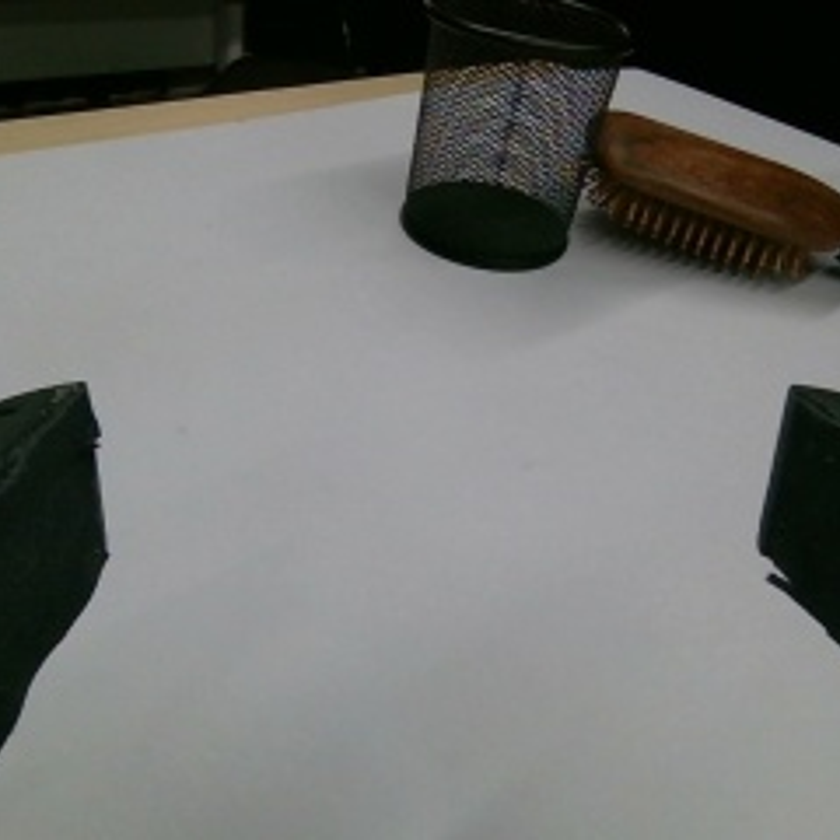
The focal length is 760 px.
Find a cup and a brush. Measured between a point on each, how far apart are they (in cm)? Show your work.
Cup: at (523, 54), depth: about 29.0 cm
Brush: at (712, 201), depth: about 35.4 cm
Offset in the image plane: about 10.7 cm
Depth offset = 35.4 - 29.0 = 6.4 cm
Straight-line distance = sqrt(offset in the image plane^2 + depth offset^2) = sqrt(10.7^2 + 6.4^2) = 12.5 cm
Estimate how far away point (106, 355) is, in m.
0.27
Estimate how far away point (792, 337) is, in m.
0.34
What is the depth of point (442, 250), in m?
0.35
